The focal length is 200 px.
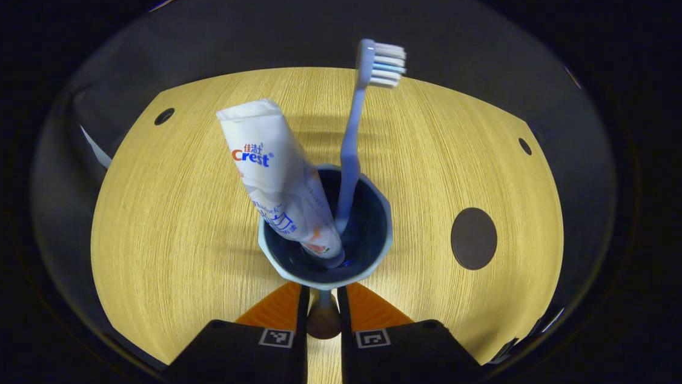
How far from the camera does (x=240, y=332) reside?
0.056 m

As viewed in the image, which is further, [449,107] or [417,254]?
[449,107]

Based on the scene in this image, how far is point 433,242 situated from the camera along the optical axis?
21.7 cm

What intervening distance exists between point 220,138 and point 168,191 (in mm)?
121

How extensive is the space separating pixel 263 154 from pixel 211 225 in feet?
0.619

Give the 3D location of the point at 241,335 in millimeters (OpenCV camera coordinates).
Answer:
(-42, 72, 54)

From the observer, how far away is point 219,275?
0.565ft

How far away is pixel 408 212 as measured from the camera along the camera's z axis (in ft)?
0.747

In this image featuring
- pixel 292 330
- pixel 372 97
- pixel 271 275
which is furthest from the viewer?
pixel 372 97

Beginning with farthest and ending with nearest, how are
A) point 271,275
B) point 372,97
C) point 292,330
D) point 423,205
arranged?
1. point 372,97
2. point 423,205
3. point 271,275
4. point 292,330

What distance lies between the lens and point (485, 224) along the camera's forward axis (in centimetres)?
23.4

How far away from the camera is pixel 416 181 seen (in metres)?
0.245

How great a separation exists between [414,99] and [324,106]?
172 mm

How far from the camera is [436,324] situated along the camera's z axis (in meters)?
0.064

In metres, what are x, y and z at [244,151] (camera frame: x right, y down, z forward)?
(-0.036, -0.018, 0.065)

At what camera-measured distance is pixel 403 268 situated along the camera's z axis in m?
0.202

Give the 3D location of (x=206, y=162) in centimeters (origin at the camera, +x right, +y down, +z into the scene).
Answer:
(-18.8, -4.9, 22.2)

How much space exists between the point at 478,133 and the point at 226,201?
45.3 cm

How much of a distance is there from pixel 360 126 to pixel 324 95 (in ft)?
0.309

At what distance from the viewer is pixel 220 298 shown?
6.34 inches

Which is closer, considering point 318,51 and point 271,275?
point 271,275

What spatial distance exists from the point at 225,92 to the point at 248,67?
83 millimetres
